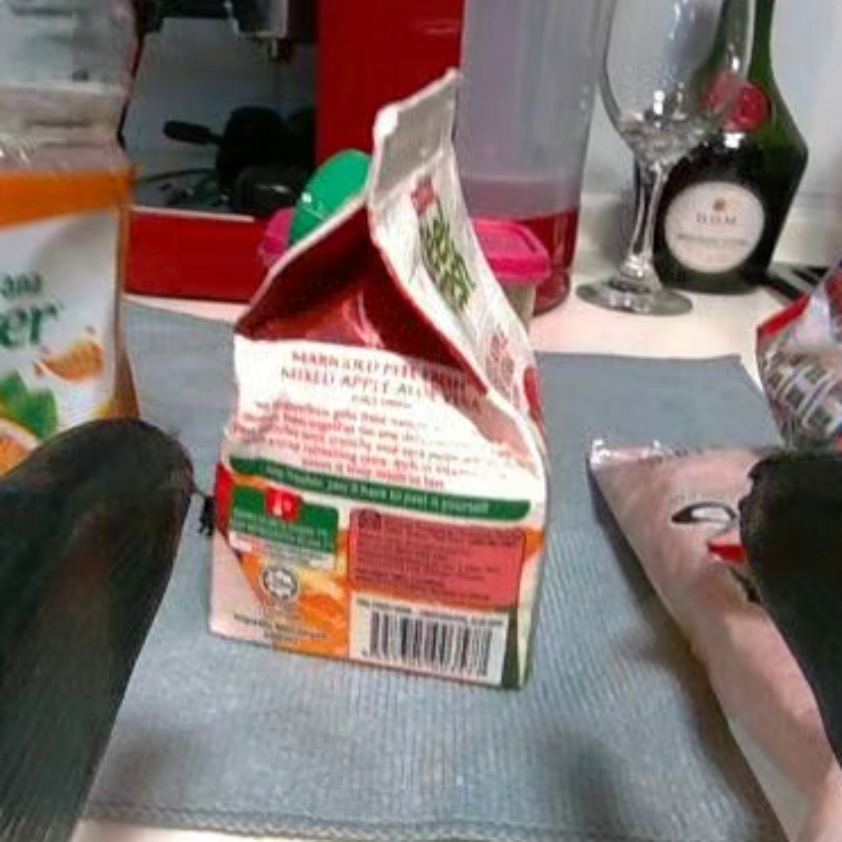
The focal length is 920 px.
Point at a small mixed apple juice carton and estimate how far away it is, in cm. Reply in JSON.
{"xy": [389, 445], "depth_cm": 17.0}
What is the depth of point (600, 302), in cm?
50.8
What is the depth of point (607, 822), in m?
0.155
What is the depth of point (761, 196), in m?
0.527
